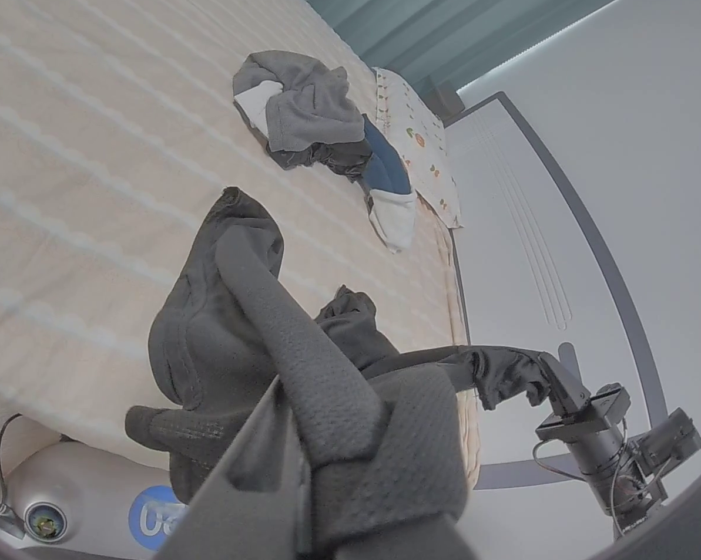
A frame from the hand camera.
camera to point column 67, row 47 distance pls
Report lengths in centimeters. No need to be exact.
19 cm
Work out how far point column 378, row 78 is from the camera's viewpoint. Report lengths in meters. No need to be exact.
1.11 m
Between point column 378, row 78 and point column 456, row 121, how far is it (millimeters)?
459 mm
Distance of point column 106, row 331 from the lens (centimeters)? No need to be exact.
22 cm
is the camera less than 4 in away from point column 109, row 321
no
